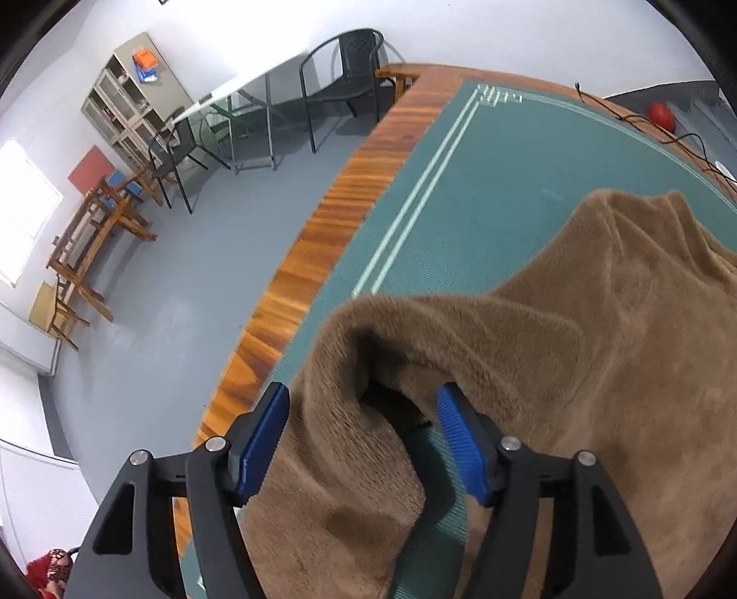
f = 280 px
Prompt: Depth to the point at (x=252, y=443), please. Answer in m. Tell me briefly.
Response: It's 0.07 m away.

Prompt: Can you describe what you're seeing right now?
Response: My two gripper fingers with blue pads are over a piece of brown, fuzzy fabric on a green-topped table with a wooden edge, and there are chairs, a white table and a cabinet on the grey floor beyond.

Prompt: How much distance separates the camera from the point at (x=383, y=256) in m? Tell me briefly.
Response: That's 0.20 m.

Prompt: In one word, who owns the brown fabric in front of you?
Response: Unknown

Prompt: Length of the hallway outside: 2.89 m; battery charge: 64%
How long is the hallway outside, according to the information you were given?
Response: The hallway outside is 2.89 m long.

Prompt: How far does the camera sit from the brown fleece sweater at (x=599, y=350) in m? Tell me briefly.
Response: Depth: 0.12 m.

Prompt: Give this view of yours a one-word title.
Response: Fabric

